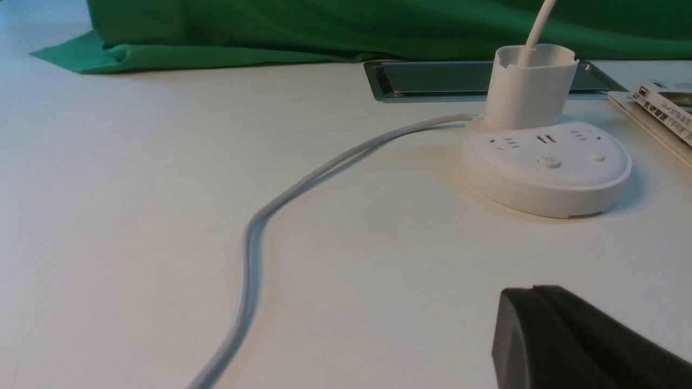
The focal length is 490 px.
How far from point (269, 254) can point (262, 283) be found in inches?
1.06

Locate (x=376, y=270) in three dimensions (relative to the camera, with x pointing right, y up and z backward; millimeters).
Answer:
(19, -47, -325)

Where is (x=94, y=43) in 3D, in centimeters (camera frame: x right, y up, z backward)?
(-32.1, 19.9, -62.2)

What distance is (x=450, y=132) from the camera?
0.47 meters

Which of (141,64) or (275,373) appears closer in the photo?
(275,373)

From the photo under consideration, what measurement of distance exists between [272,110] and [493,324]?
0.31 m

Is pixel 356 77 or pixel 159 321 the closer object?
pixel 159 321

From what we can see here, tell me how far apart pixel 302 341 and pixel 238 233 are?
0.11m

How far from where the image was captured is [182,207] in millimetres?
374

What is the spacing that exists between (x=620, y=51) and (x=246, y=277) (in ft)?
1.84

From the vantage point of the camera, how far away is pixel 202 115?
0.49 meters

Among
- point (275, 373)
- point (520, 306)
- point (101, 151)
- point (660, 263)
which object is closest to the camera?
point (520, 306)

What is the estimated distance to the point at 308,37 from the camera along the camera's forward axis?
0.59m

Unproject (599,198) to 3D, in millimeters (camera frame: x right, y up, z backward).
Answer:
(184, 2, -360)

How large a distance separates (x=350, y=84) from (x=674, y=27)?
16.25 inches

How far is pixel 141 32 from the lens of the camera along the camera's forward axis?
578 mm

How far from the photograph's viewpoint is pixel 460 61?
1.993 feet

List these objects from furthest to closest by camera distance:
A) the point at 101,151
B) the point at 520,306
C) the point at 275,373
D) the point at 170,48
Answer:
1. the point at 170,48
2. the point at 101,151
3. the point at 275,373
4. the point at 520,306

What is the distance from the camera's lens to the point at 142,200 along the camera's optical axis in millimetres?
380

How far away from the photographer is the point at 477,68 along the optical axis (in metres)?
0.59

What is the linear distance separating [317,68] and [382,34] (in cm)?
9.1

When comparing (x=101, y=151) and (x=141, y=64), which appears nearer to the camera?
(x=101, y=151)

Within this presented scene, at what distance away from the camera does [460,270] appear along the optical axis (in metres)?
0.33
